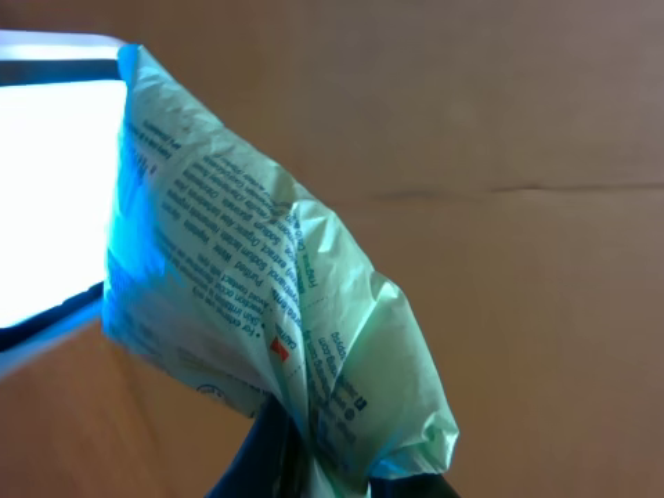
Question: Who's farther from the camera here, the spot at pixel 505,446 or the spot at pixel 376,105?
a: the spot at pixel 376,105
b: the spot at pixel 505,446
Answer: b: the spot at pixel 505,446

Question: nearer the camera? the spot at pixel 475,208 or the spot at pixel 500,418
a: the spot at pixel 500,418
b: the spot at pixel 475,208
Answer: b: the spot at pixel 475,208

Question: Which is the more distant of the spot at pixel 602,46 and the spot at pixel 505,410?
a: the spot at pixel 602,46
b: the spot at pixel 505,410
Answer: b: the spot at pixel 505,410

Question: Camera-to-spot at pixel 174,223 range?
a: 0.09 m
b: 0.19 m
c: 0.40 m
Answer: a: 0.09 m

Question: Find the real distance, not the image one, between the spot at pixel 505,410 and the spot at pixel 602,46.
a: 0.12 m
b: 0.06 m
c: 0.24 m
Answer: c: 0.24 m

